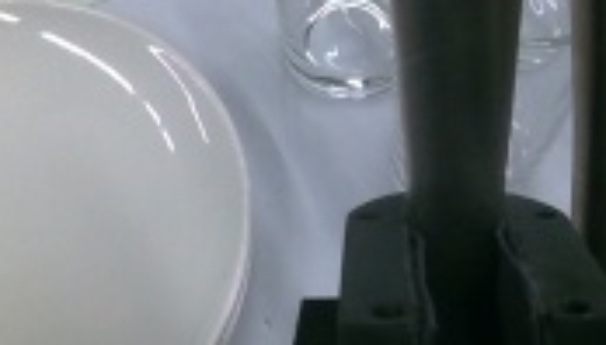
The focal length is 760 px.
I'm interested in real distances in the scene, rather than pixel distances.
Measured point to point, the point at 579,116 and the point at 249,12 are 253 millimetres apart.
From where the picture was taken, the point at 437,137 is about 87 millimetres away.
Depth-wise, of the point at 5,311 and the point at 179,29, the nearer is the point at 5,311.
